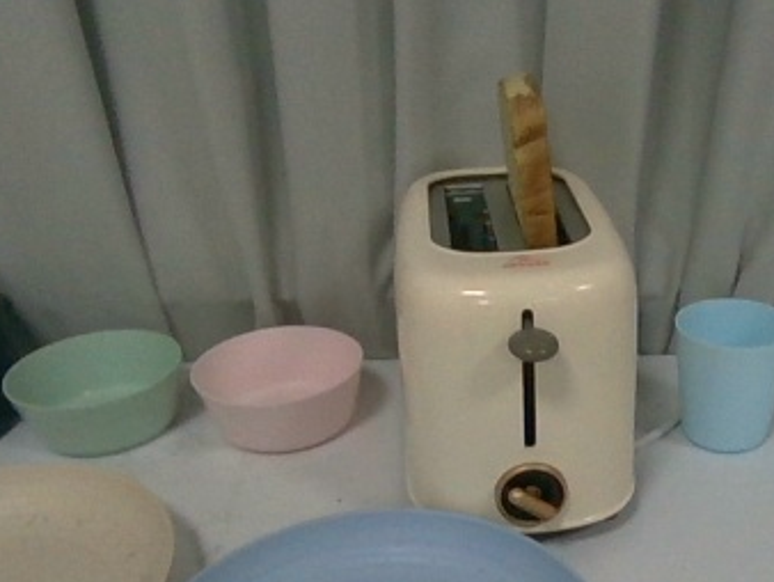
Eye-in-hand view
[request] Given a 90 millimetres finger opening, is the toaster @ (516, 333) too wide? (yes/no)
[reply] yes
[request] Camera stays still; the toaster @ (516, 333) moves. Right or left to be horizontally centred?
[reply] left
